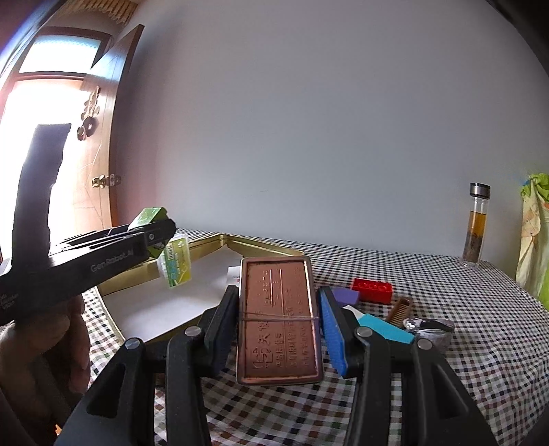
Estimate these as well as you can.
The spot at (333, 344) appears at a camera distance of 3 in.
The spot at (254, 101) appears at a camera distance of 21 in.
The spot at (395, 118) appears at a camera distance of 17 in.
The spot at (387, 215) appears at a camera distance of 19 in.
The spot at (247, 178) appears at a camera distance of 24 in.
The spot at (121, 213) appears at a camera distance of 34 in.
